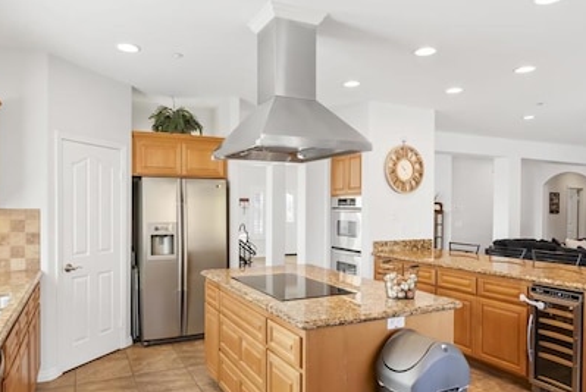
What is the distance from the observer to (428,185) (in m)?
5.41

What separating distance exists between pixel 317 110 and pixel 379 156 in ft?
7.97

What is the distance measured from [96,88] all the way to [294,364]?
126 inches

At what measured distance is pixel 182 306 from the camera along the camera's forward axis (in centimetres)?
450

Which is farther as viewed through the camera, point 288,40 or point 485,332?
point 485,332

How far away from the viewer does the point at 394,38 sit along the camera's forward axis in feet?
10.5

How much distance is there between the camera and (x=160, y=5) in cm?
271

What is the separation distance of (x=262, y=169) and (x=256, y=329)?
25.1 ft

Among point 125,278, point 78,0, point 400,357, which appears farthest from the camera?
point 125,278

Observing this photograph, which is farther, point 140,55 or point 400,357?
point 140,55

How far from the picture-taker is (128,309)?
4355 mm

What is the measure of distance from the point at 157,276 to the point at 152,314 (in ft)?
1.27

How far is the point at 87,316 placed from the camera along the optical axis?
3.85m

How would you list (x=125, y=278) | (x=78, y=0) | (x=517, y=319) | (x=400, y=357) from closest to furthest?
1. (x=400, y=357)
2. (x=78, y=0)
3. (x=517, y=319)
4. (x=125, y=278)

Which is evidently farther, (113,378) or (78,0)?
(113,378)

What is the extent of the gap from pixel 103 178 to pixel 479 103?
163 inches

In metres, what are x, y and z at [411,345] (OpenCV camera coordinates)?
(0.55, 0.70, 2.01)

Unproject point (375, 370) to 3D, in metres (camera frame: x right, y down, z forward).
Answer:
(0.41, 0.87, 2.13)

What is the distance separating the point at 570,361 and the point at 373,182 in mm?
2608

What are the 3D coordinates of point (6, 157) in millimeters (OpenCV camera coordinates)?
(-2277, -297, 3487)

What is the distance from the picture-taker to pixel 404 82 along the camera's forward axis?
4.31 m

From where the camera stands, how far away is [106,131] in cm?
414

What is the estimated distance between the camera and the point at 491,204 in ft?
31.2
